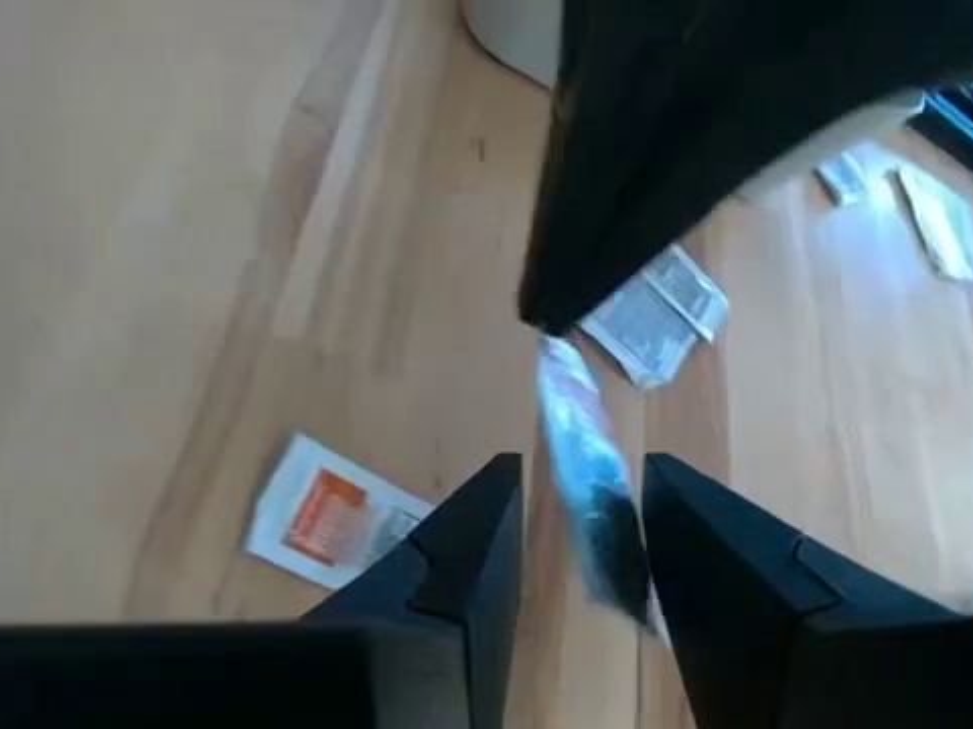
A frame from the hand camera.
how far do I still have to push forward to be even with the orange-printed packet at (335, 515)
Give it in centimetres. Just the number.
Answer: 5.1
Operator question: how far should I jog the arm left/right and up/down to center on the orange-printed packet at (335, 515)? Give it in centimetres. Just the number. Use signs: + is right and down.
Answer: [-6.1, 4.2]
